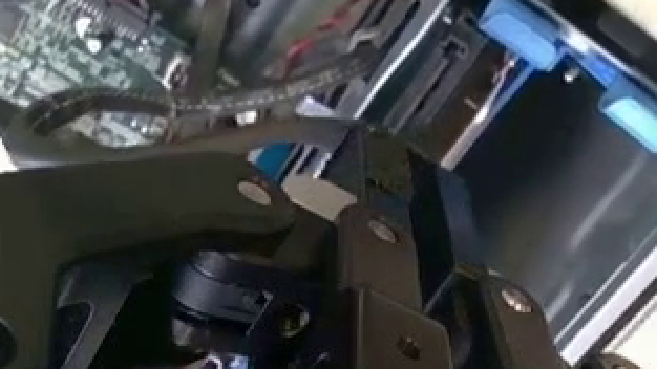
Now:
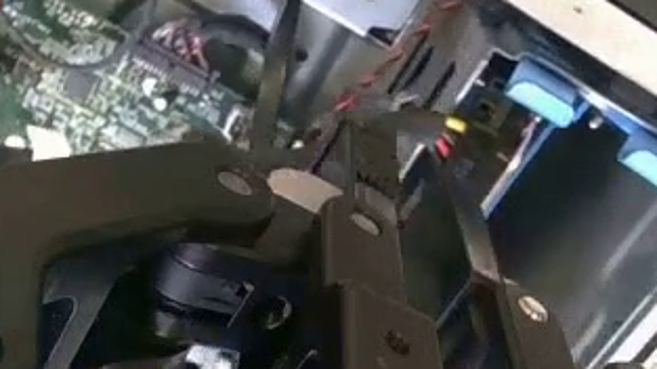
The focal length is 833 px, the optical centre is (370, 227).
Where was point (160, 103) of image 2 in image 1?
[94, 46]
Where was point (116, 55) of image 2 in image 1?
out of view
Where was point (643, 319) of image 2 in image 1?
[614, 292]
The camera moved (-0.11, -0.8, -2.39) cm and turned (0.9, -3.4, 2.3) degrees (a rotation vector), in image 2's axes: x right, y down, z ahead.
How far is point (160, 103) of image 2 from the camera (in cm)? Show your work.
Same point in image 1: (94, 46)
Lens distortion: small
With the camera's turn undone = (94, 46) rotated by (-0.9, 3.4, -2.3) degrees = (142, 73)
Disparity in y = 73 − 103 = -30 px
Pixels from centre = 73 − 227 = -154 px
Depth = (focal length × move down − pixels from centre × move ahead) ÷ disparity = (833 × (-0.8) − (-154) × (-2.39)) ÷ (-30) = (-666.4 − 368.06) ÷ (-30) = -1034.46 ÷ (-30) = 34.5 cm
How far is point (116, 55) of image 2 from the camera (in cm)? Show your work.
Same point in image 1: out of view, so can't triangulate
Depth by eye ≈ 32.6 cm
